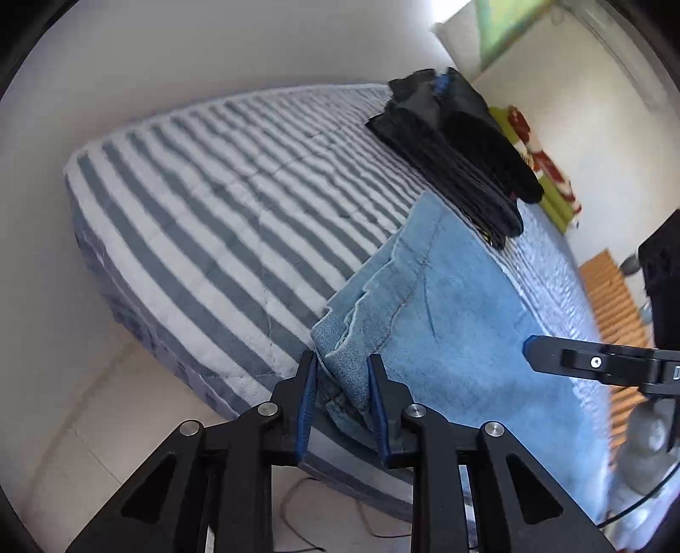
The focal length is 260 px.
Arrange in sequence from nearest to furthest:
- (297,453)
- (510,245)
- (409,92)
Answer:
(297,453)
(409,92)
(510,245)

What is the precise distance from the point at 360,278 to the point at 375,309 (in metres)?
0.024

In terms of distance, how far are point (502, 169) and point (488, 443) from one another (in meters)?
0.359

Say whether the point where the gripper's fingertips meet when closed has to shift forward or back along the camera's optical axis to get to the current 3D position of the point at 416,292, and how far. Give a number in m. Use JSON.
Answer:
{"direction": "forward", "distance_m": 0.070}

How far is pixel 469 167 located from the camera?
0.295 m

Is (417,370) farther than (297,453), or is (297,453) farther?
(417,370)

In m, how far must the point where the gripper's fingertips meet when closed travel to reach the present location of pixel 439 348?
0.095

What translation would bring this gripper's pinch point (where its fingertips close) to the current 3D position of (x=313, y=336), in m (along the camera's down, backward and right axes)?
(-0.010, -0.008, -0.014)

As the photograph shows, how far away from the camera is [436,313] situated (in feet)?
0.659

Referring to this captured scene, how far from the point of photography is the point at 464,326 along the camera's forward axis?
8.45 inches

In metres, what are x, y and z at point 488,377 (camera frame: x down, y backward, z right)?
(0.079, -0.200, 0.135)

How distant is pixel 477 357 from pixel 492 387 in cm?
3.4

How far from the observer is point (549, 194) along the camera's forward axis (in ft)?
3.547

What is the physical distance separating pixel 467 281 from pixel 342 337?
0.175m

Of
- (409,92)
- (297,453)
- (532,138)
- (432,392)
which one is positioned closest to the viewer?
(297,453)

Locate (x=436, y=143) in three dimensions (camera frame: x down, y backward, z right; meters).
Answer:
(-0.195, -0.290, 0.128)

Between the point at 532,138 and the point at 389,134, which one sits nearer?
the point at 389,134

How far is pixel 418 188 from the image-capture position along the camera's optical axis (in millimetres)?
301

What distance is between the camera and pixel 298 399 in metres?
0.081

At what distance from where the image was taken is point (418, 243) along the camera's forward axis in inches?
9.20

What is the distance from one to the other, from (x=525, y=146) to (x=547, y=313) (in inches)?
49.68

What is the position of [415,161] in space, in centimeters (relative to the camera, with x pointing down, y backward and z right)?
(-18.2, -32.5, 10.5)

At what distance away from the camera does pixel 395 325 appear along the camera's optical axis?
6.85 inches

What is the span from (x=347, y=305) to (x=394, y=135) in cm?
28.7

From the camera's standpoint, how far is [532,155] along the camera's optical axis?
3.399 ft

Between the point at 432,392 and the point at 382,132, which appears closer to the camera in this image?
the point at 432,392

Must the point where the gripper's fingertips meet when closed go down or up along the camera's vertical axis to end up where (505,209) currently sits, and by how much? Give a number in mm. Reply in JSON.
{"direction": "up", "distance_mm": 148}
